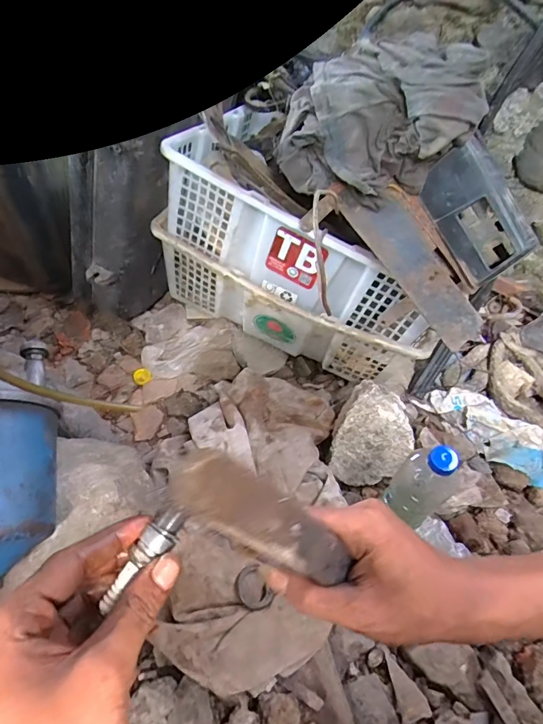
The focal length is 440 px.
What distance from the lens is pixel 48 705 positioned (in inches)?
6.56

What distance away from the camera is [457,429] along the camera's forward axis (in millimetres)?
736

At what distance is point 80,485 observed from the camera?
18.03 inches

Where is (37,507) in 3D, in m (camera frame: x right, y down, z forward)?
(-0.199, 0.124, 0.374)

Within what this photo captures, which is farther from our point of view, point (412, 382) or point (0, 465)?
point (412, 382)

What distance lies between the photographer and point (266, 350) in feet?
2.626

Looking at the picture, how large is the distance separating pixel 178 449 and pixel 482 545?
1.481 ft

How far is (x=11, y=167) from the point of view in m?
0.639

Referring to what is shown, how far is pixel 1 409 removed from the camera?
0.373m

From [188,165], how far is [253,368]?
34.6cm

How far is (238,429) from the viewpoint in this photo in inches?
24.50

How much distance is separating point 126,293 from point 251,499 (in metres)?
0.632

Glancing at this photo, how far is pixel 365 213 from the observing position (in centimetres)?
54.2

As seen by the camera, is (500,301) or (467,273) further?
(500,301)

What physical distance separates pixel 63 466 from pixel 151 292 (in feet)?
1.331

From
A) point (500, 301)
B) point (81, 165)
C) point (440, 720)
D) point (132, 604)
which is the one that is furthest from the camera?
point (500, 301)

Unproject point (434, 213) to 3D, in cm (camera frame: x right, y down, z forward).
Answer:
(20.7, -18.9, 56.0)

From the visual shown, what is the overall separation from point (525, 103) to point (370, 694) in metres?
0.906

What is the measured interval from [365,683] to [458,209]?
58.1 centimetres

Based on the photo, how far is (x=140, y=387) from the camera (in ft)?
2.607

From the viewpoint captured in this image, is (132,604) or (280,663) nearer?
(132,604)

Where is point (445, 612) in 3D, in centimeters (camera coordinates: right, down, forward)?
(10.4, 15.0, 26.4)

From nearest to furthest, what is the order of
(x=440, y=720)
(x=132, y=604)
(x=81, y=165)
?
(x=132, y=604) → (x=440, y=720) → (x=81, y=165)
